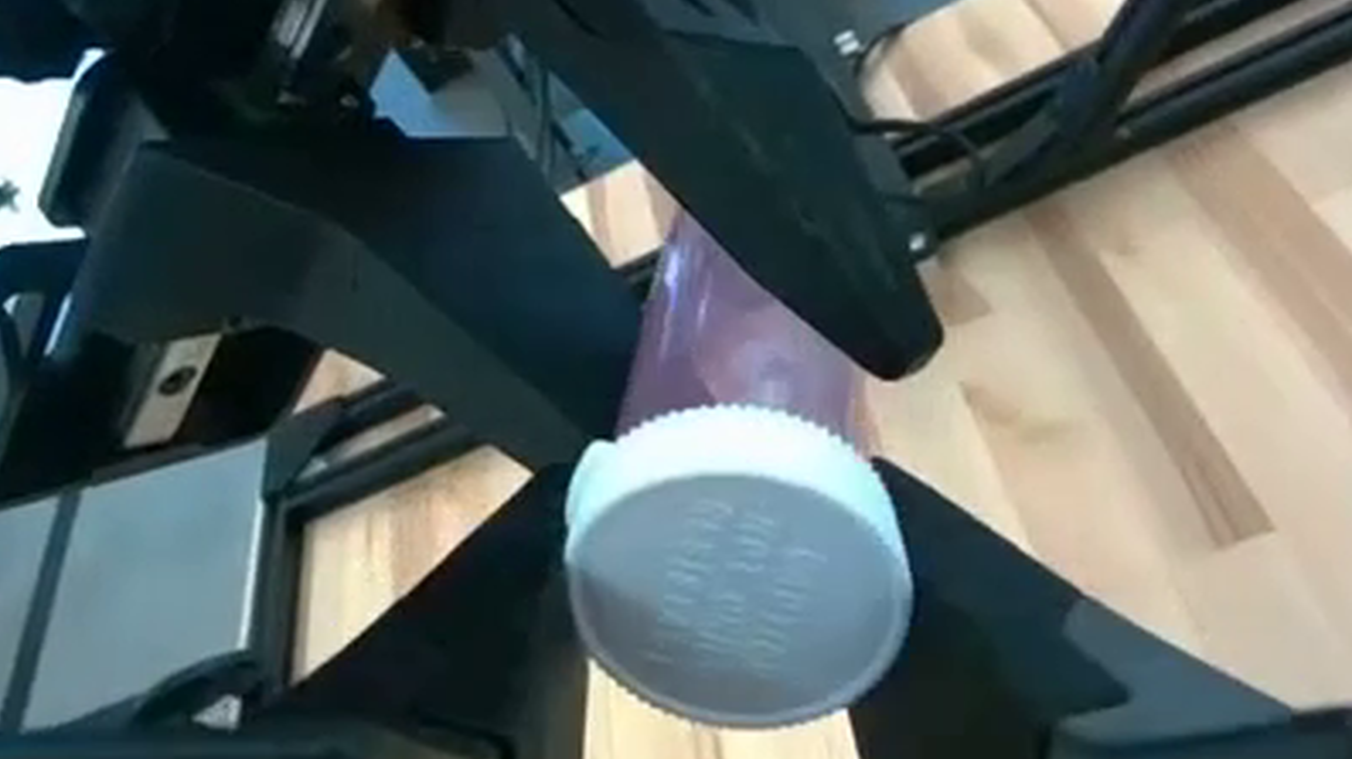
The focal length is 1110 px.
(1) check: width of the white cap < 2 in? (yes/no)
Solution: yes
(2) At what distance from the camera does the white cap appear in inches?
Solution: 3.1 in
